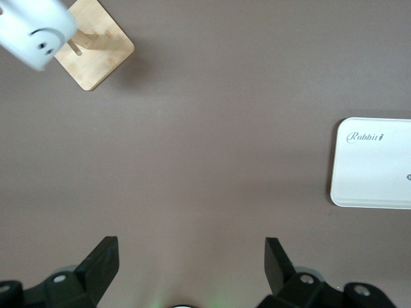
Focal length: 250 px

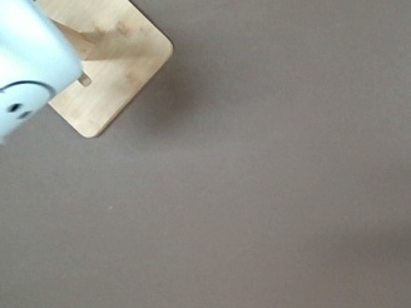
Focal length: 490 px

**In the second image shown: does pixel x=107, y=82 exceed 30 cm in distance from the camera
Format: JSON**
{"estimate": true}

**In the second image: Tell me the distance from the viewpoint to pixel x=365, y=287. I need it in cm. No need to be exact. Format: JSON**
{"estimate_cm": 59}

